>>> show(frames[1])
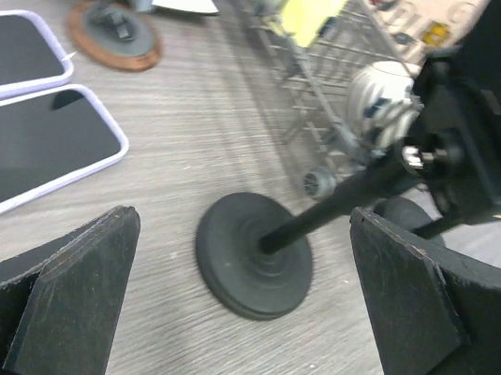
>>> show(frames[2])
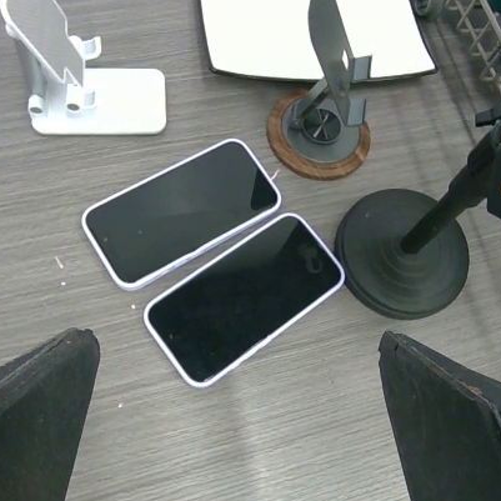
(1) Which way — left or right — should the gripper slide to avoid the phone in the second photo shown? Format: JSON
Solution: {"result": "right"}
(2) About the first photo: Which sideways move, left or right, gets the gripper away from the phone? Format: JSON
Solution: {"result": "right"}
